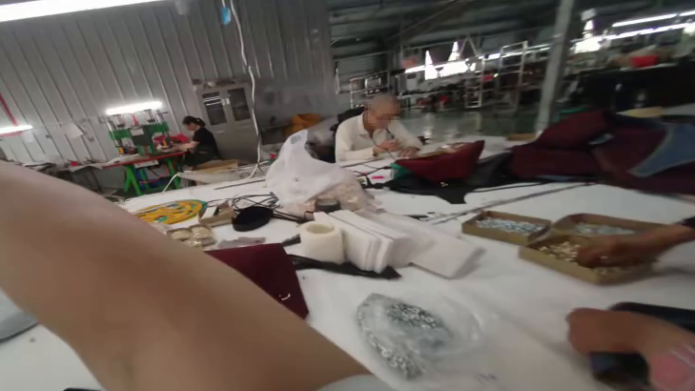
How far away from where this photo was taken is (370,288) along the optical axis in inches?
27.98

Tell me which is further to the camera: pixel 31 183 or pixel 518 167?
pixel 518 167

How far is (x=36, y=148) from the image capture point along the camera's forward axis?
3.42m

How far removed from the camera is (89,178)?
3781 millimetres

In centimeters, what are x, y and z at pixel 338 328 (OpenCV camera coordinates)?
(-1.8, 32.3, 58.0)

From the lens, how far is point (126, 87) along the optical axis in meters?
3.55

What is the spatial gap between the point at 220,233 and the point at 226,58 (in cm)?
427.9

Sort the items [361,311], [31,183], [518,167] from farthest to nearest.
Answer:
[518,167]
[361,311]
[31,183]

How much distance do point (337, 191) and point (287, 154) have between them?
0.23m

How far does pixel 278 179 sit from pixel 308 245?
0.935 ft

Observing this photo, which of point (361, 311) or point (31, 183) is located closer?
point (31, 183)

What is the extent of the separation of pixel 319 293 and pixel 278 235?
1.176 ft

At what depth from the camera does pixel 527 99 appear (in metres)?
8.48

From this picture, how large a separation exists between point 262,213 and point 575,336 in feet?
2.64

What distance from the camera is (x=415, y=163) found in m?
1.41

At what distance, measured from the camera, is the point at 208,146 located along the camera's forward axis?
3762mm

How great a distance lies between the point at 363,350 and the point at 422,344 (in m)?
0.09

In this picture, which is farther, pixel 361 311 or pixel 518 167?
pixel 518 167

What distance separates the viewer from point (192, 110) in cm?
394.1

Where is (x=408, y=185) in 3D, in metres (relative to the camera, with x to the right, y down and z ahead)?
(0.222, -0.050, 1.397)

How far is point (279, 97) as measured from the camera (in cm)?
452.3

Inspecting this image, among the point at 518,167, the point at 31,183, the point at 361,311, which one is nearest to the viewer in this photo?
the point at 31,183

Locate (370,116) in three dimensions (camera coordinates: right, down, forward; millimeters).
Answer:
(110, -594, 1873)
